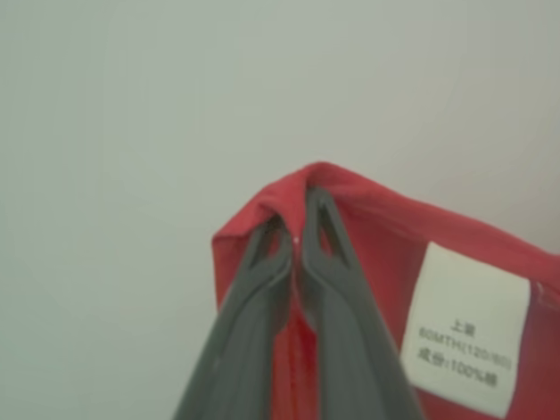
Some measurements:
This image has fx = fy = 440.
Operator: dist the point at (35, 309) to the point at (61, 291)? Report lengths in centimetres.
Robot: Looks like 2.1 cm.
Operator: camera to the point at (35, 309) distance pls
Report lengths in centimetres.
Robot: About 29.3 cm.
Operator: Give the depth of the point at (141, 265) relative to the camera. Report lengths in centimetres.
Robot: About 30.7 cm.
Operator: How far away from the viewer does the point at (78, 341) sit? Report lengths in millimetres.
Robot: Approximately 303 mm.
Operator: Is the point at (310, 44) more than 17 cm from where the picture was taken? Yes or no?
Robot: yes
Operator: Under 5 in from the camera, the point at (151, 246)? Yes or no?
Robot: no
